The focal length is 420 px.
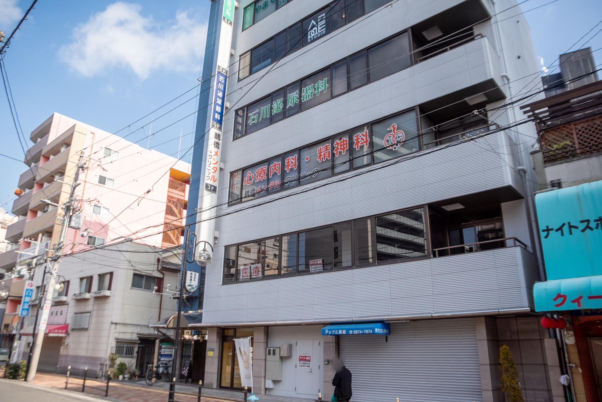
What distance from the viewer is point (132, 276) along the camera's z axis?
27.8 m

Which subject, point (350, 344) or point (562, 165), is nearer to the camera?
point (562, 165)

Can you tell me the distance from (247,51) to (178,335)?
16.2 meters

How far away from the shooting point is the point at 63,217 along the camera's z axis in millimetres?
27750

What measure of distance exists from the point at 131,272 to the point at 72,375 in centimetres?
788

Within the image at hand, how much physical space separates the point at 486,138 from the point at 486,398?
7931 millimetres

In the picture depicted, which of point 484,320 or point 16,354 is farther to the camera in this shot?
point 16,354

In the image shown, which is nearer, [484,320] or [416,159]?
[484,320]

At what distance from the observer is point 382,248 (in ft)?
50.6

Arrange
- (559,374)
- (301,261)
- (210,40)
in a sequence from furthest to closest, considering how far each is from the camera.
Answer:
(210,40) > (301,261) > (559,374)

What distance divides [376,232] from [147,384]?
1527cm

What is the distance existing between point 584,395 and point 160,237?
34515 mm

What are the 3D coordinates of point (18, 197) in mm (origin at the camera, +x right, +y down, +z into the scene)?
(-32521, -451, 48125)

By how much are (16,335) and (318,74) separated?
35943 mm

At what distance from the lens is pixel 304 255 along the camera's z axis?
17875 mm

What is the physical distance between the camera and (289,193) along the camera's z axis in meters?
19.2

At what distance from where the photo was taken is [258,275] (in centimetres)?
1947

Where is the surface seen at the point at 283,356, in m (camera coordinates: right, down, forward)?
(-0.77, 6.73, 18.03)

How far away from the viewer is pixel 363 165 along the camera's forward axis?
16719mm

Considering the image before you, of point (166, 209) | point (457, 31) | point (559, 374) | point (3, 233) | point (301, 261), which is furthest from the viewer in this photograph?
point (3, 233)

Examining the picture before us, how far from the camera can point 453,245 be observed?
1516 centimetres

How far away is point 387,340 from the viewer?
1502 centimetres

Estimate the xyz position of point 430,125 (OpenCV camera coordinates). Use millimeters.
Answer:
(4946, -2879, 15977)
